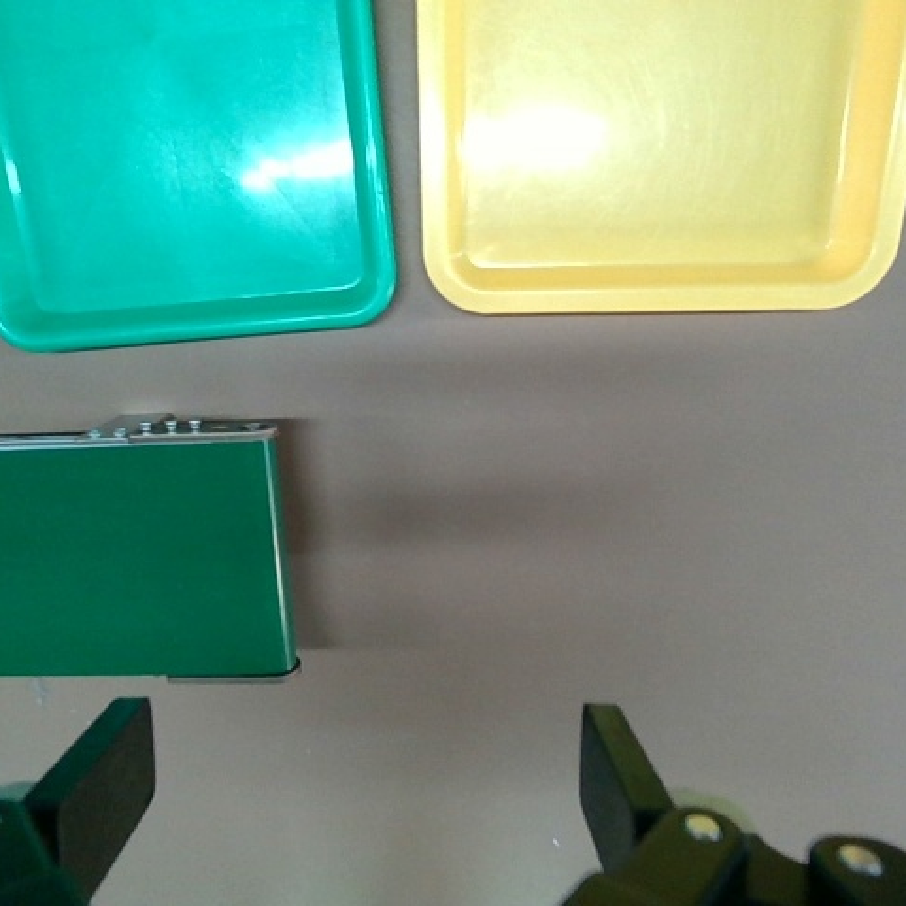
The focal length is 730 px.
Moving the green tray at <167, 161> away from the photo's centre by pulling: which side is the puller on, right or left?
Left
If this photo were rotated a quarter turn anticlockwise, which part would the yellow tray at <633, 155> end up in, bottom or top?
Top
